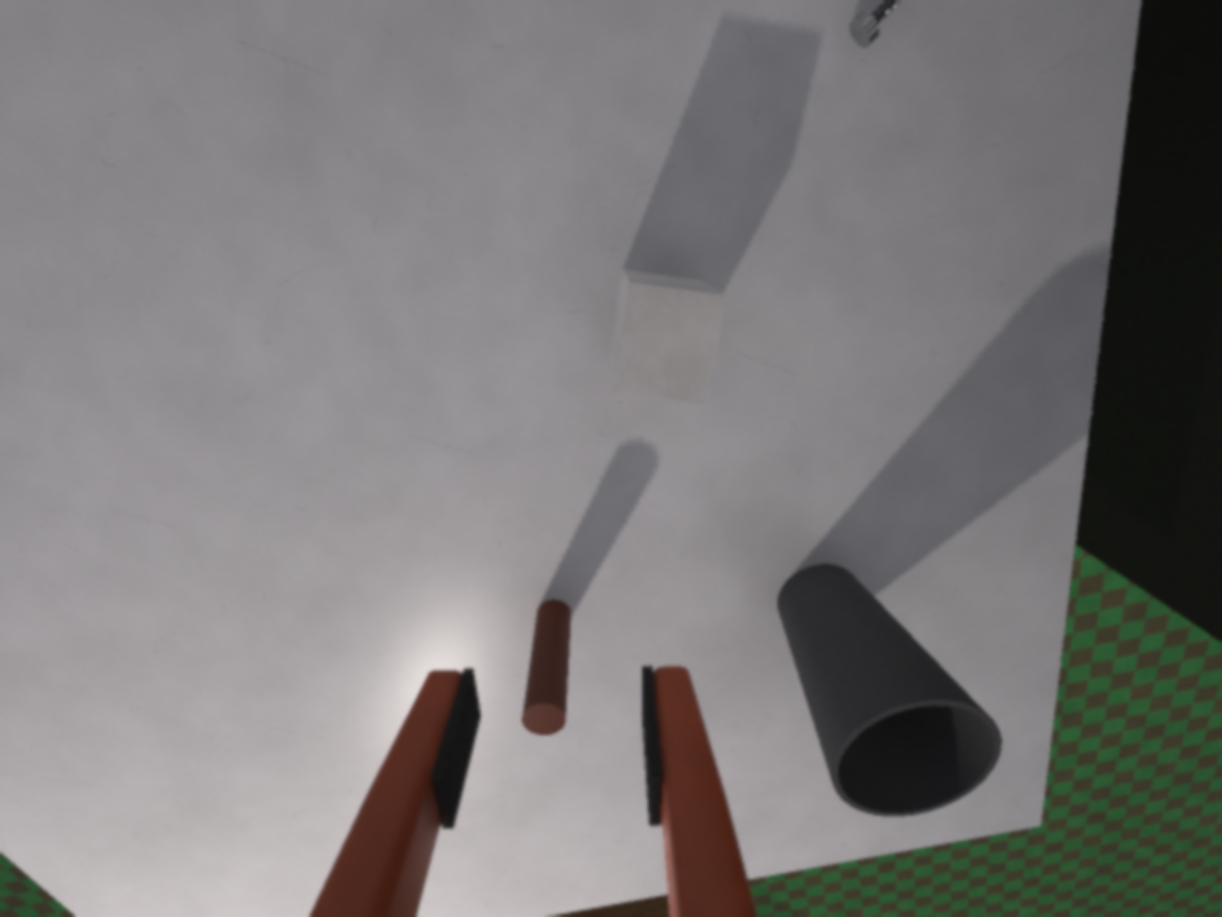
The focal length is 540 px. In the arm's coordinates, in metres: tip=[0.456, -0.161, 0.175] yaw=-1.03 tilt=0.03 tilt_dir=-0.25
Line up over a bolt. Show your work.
Bolt: pixel (869, 23)
Where the gripper would land: (580, 388)
Gap right in the picture ~ 0.120 m
Gap up in the picture ~ 0.151 m
Picture right, in the arm's axes = (cos(yaw), sin(yaw)) = (cos(-1.03), sin(-1.03)) = (0.515, -0.857)
Picture up, in the arm's axes = (-sin(yaw), cos(yaw)) = (0.857, 0.515)
Move = gap right * picture right + gap up * picture up = 0.120 * (0.515, -0.857) + 0.151 * (0.857, 0.515) = (0.191, -0.025) m
New position = tip + move = (0.456, -0.161) + (0.191, -0.025) = (0.647, -0.186) m
Length of the move = sqrt(0.191**2 + (-0.025)**2) = 0.193 m
Lined up already (within 0.02 m)? 0.193 >= 0.02, so no
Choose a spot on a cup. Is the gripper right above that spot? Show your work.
Cup: pixel (871, 684)
Where the gripper would land: (580, 388)
Gap right in the picture ~ 0.128 m
Gap up in the picture ~ -0.111 m
Picture right, in the arm's axes = (cos(yaw), sin(yaw)) = (cos(-1.03), sin(-1.03)) = (0.515, -0.857)
Picture up, in the arm's axes = (-sin(yaw), cos(yaw)) = (0.857, 0.515)
Move = gap right * picture right + gap up * picture up = 0.128 * (0.515, -0.857) + (-0.111) * (0.857, 0.515) = (-0.029, -0.167) m
New position = tip + move = (0.456, -0.161) + (-0.029, -0.167) = (0.427, -0.328) m
Length of the move = sqrt((-0.029)**2 + (-0.167)**2) = 0.169 m
Lined up (within 0.02 m)? 0.169 >= 0.02, so no
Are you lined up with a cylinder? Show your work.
Cylinder: pixel (548, 669)
Where the gripper would land: (580, 388)
Gap right in the picture ~ -0.020 m
Gap up in the picture ~ -0.136 m
Picture right, in the arm's axes = (cos(yaw), sin(yaw)) = (cos(-1.03), sin(-1.03)) = (0.515, -0.857)
Picture up, in the arm's axes = (-sin(yaw), cos(yaw)) = (0.857, 0.515)
Move = gap right * picture right + gap up * picture up = -0.020 * (0.515, -0.857) + (-0.136) * (0.857, 0.515) = (-0.127, -0.053) m
New position = tip + move = (0.456, -0.161) + (-0.127, -0.053) = (0.329, -0.214) m
Length of the move = sqrt((-0.127)**2 + (-0.053)**2) = 0.138 m
Lined up (within 0.02 m)? 0.138 >= 0.02, so no
